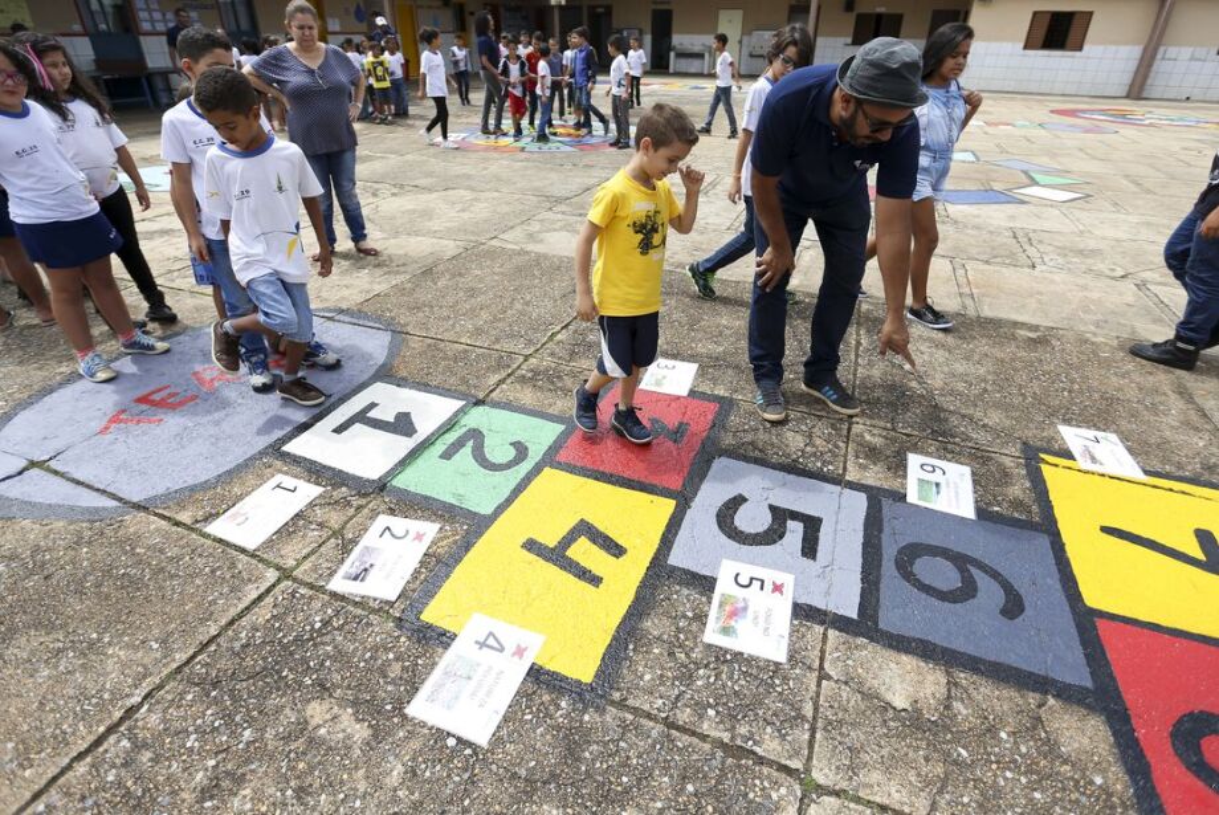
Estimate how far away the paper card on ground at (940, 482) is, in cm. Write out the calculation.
Edge pixels: (906, 477), (974, 494)
Real size: about 31.3 cm
Apparent size = sqrt((974 - 906)^2 + (494 - 477)^2) = 70 px
Focal length: about 620 px
Distance = focal length * real size / apparent size = 620 * 31.3 / 70 = 277.2 cm
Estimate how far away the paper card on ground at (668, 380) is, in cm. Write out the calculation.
Edge pixels: (645, 373), (694, 380)
Real size: about 28.5 cm
Apparent size = sqrt((694 - 645)^2 + (380 - 373)^2) = 49 px
Distance = focal length * real size / apparent size = 620 * 28.5 / 49 = 360.6 cm
